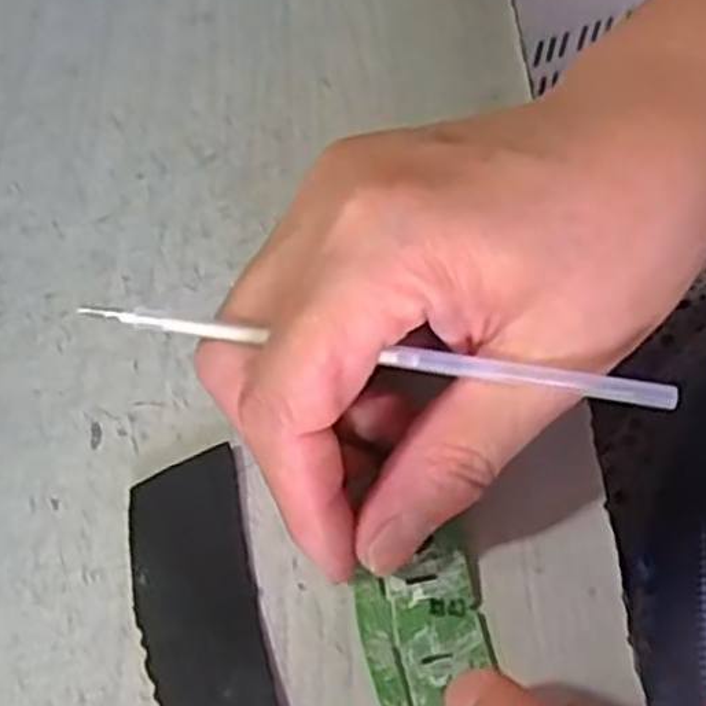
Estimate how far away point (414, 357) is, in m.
0.200
